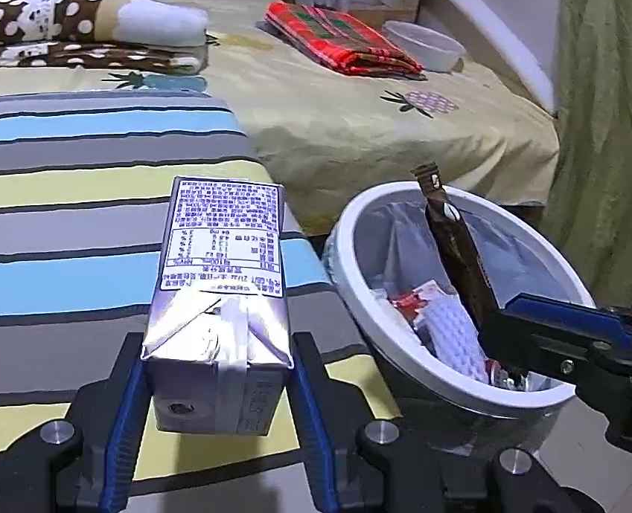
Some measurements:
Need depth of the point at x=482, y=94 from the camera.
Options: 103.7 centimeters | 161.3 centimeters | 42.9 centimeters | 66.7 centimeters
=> 103.7 centimeters
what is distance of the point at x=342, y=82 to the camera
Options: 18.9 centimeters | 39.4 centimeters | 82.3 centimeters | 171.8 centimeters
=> 82.3 centimeters
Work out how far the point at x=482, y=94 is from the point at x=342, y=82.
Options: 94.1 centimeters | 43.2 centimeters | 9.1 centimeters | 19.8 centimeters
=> 43.2 centimeters
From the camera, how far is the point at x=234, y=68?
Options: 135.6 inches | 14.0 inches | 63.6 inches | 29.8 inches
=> 29.8 inches
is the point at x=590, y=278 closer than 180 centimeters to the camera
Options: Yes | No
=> Yes
